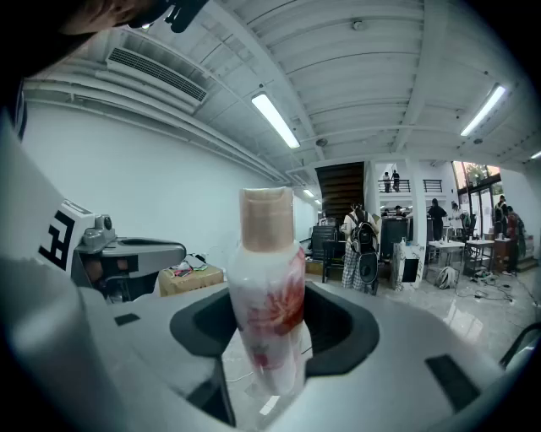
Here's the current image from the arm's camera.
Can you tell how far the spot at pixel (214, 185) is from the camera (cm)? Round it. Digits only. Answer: 233
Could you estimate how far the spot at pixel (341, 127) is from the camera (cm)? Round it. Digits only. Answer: 183
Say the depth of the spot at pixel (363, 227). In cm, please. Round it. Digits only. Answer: 154
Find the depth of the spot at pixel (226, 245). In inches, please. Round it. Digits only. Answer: 102
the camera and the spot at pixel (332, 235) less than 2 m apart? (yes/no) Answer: no
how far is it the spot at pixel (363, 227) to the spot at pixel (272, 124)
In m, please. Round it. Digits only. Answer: 1.88
